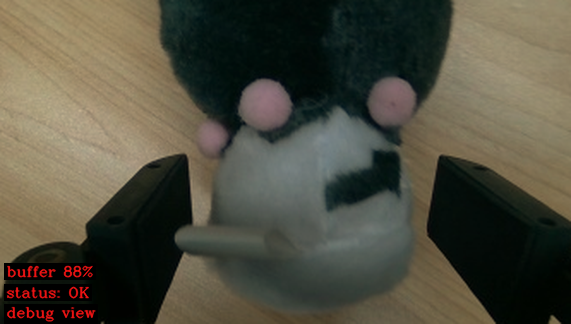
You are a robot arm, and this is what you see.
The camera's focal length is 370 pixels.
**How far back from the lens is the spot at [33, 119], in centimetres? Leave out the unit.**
12.5

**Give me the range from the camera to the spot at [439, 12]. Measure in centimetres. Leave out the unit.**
8.3

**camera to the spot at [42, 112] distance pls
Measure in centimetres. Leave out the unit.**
12.5

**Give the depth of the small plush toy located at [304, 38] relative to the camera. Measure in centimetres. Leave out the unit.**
7.8

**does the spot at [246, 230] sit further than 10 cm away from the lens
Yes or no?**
No

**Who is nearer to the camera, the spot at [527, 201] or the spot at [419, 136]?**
spot at [527, 201]

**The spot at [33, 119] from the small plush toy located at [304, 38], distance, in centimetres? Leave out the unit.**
10.2

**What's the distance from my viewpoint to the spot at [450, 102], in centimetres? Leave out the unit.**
12.3

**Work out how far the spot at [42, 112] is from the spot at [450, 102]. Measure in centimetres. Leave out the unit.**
13.7

